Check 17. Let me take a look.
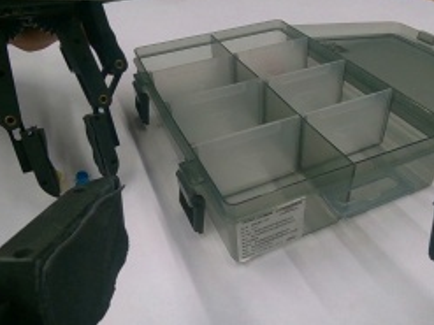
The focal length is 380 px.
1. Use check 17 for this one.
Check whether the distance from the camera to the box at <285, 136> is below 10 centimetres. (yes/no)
no
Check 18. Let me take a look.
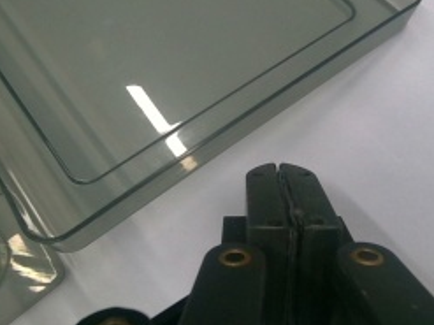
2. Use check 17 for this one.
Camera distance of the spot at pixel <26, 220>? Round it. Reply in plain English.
Depth: 22 centimetres.
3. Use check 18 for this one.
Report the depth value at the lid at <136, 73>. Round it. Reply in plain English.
Maybe 14 centimetres.
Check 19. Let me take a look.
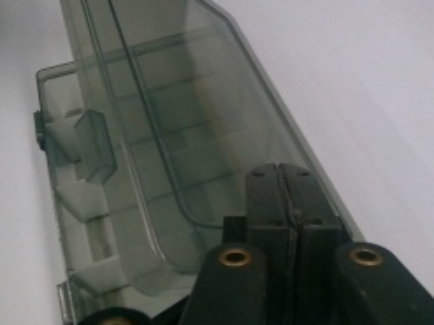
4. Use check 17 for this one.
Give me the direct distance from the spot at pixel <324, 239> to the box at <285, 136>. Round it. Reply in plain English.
Somewhere around 6 centimetres.
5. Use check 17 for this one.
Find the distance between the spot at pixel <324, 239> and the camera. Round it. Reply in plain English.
It's about 19 centimetres away.
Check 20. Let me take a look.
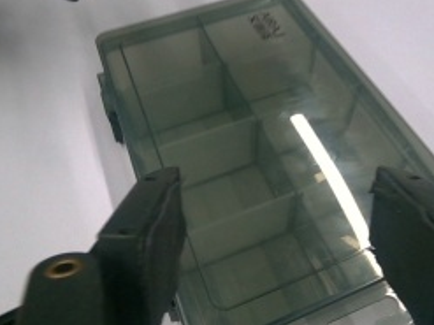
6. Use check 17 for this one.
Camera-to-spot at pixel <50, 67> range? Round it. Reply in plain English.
It's 39 centimetres away.
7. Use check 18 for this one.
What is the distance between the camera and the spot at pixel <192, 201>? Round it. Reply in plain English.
The camera is 12 centimetres from the spot at pixel <192, 201>.
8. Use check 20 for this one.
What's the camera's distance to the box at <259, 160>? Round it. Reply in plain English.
The camera is 23 centimetres from the box at <259, 160>.
